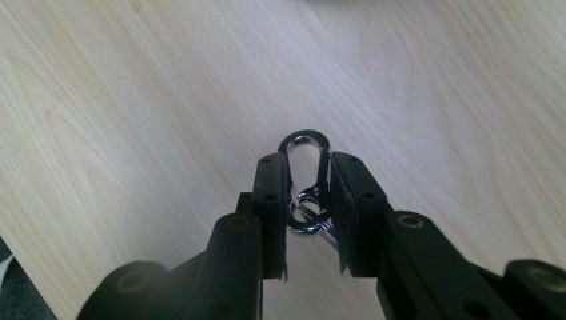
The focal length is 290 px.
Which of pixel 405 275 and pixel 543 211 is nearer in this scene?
pixel 405 275

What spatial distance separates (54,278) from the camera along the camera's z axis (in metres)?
0.17

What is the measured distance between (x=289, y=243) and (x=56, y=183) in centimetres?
14.3

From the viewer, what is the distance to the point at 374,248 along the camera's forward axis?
78mm

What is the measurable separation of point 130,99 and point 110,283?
0.455 feet

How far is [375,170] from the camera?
16.3cm

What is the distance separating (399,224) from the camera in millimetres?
70

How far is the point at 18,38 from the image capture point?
0.563 feet

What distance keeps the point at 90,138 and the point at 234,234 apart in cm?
14.8

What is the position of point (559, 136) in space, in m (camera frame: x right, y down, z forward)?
(0.151, -0.013, 0.157)

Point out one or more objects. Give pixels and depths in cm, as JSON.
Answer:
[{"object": "silver carabiner clip", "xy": [306, 179], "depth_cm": 16.5}]

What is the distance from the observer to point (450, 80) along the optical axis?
6.24 inches

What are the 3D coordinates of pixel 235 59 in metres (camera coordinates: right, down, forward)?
(-0.027, -0.057, 0.165)

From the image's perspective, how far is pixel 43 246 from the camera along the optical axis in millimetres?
174

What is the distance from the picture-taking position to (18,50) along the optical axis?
17.2cm

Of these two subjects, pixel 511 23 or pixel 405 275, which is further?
pixel 511 23

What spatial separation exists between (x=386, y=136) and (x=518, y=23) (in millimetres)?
93
